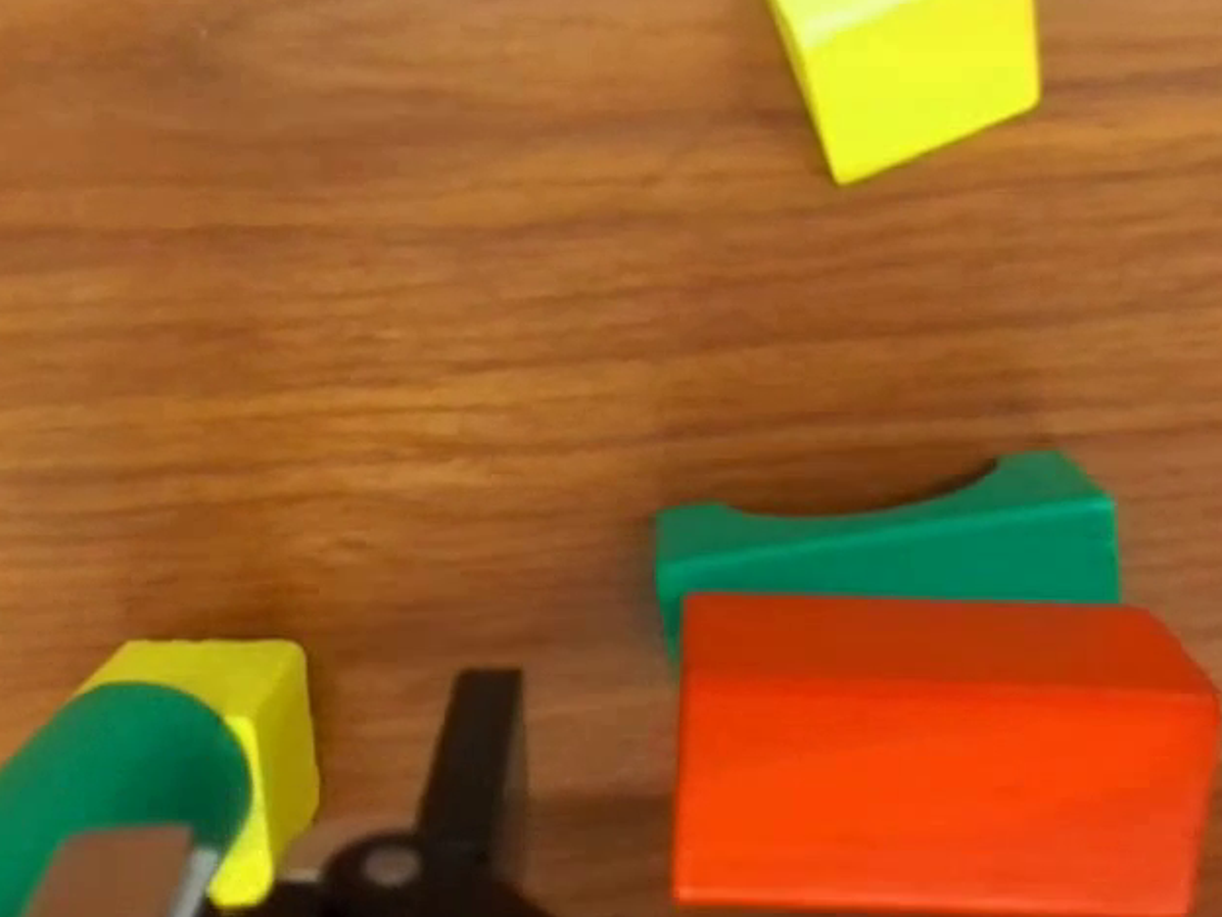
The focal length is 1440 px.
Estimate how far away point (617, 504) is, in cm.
21.1
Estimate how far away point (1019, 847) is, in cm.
16.2
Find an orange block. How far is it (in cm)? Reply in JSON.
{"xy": [937, 806], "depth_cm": 16.1}
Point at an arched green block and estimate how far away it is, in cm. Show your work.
Location: (893, 553)
Endpoints: (655, 584), (1115, 520)
Size in pixels = √((1115 − 655)² + (584 − 520)²) = 464 px
True size ≈ 6.0 cm
Distance from the camera = focal length × true size ÷ size in pixels = 1440 × 6.0 ÷ 464 = 18.6 cm
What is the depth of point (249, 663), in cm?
20.7
